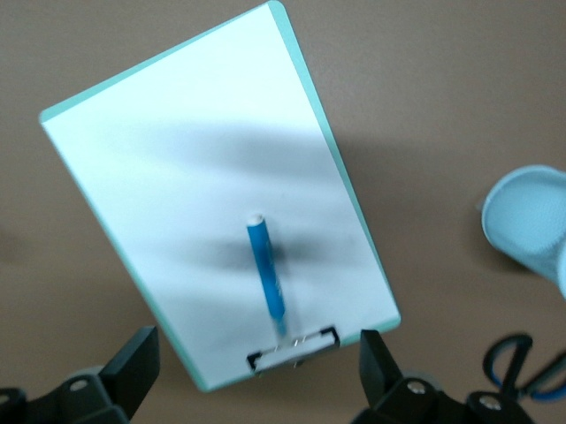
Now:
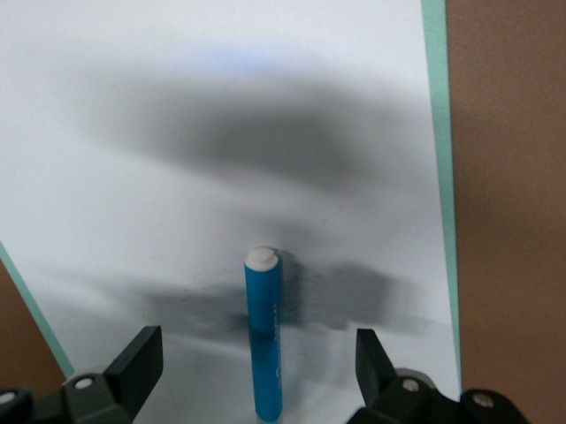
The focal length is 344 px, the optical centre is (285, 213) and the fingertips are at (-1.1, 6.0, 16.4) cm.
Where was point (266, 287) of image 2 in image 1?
[260, 235]
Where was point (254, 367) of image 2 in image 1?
[263, 284]
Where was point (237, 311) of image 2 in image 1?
[247, 255]
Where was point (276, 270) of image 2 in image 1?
[263, 224]
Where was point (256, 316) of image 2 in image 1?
[258, 253]
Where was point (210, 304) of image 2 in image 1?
[231, 254]
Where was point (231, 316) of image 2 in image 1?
[245, 259]
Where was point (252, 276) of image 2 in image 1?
[251, 230]
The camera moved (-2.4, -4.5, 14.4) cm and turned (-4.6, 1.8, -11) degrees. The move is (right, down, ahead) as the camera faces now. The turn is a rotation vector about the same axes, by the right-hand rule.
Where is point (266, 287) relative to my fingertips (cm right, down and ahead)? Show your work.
In image 1: (260, 235)
Lens distortion: small
Corrected for the turn = (260, 235) rotated by (4.6, -1.8, 11) degrees = (248, 201)
Parallax in y = 201 - 287 = -86 px
Pixels from centre = 201 - 213 = -12 px
Depth = (focal length * move down - pixels from centre * move ahead) / parallax = (344 * (-4.5) - (-12) * 14.4) / (-86) = (-1548 - (-172.8)) / (-86) = -1375.2 / (-86) = 16.0 cm
Right of the camera = (x - centre x) * depth / focal length = (266 - 285) * 16.0 / 344 = -0.9 cm
Down from the camera = (y - centre y) * depth / focal length = (287 - 213) * 16.0 / 344 = 3.4 cm
From the fingertips = (right, down, depth) - fingertips = (-0.9, 3.4, 16.0) - (-1.1, 6.0, 16.4) = (0.2, -2.6, -0.4) cm
Between the fingers? no
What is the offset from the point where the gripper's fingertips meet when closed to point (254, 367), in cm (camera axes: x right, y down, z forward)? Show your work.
In image 1: (263, 284)
Lens distortion: small
Corrected for the turn = (263, 284) rotated by (4.6, -1.8, 11) degrees = (242, 250)
Parallax in y = 250 - 367 = -117 px
Pixels from centre = 250 - 213 = 37 px
Depth = (focal length * move down - pixels from centre * move ahead) / parallax = (344 * (-4.5) - 37 * 14.4) / (-117) = (-1548 - 532.8) / (-117) = -2080.8 / (-117) = 17.8 cm
Right of the camera = (x - centre x) * depth / focal length = (254 - 285) * 17.8 / 344 = -1.6 cm
Down from the camera = (y - centre y) * depth / focal length = (367 - 213) * 17.8 / 344 = 8.0 cm
From the fingertips = (right, down, depth) - fingertips = (-1.6, 8.0, 17.8) - (-1.1, 6.0, 16.4) = (-0.5, 2.0, 1.4) cm
Between the fingers? no
